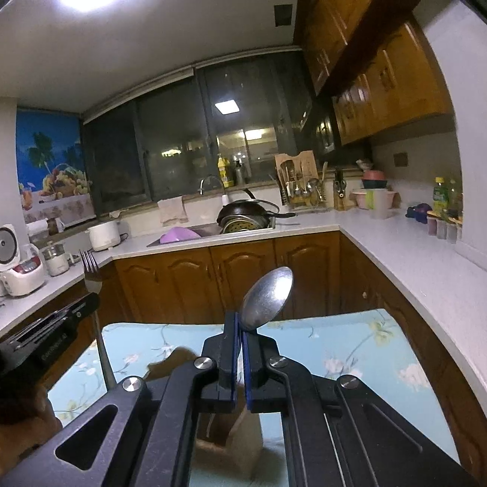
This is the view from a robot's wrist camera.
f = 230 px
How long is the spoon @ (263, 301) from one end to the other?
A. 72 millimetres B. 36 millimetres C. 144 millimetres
B

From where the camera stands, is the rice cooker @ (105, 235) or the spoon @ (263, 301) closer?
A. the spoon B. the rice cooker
A

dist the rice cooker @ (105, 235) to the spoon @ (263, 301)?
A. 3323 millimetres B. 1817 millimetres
B

